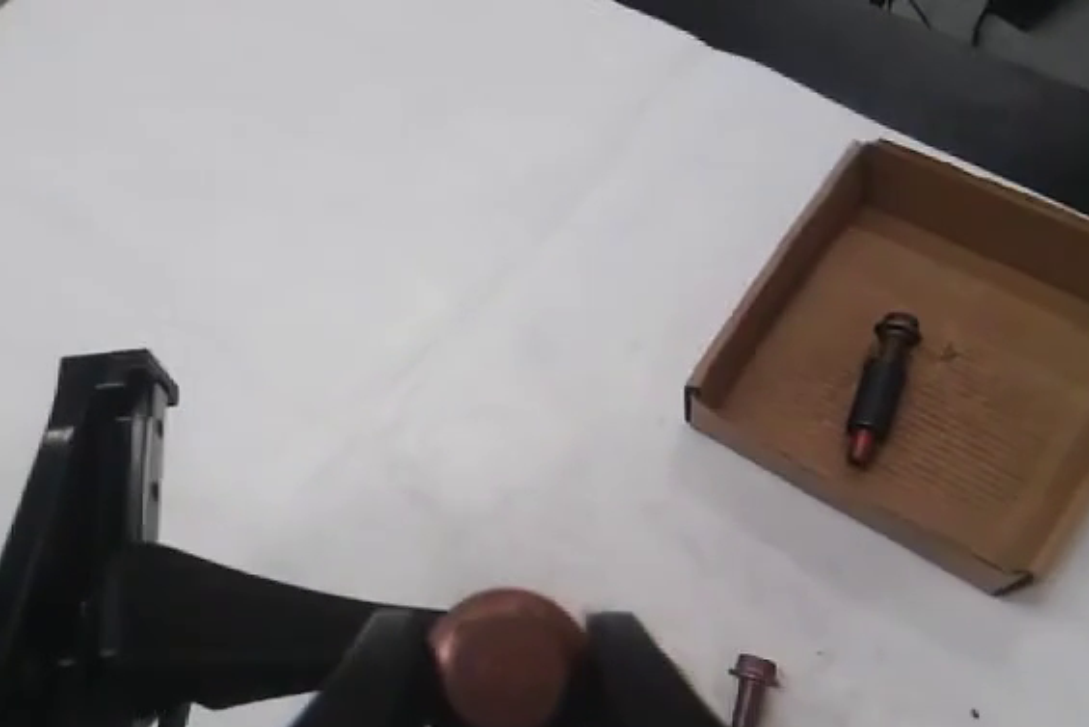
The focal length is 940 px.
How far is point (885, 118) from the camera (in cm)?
49.2
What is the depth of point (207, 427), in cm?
47.7
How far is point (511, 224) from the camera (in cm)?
49.8
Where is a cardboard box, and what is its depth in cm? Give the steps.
Position in the image: (775, 288)
Edge pixels: (850, 516), (1028, 196)
Apparent size = sqrt((1028 - 850)^2 + (516 - 196)^2) = 366 px
Real size: about 16.3 cm
Depth = focal length * real size / apparent size = 940 * 16.3 / 366 = 41.9 cm
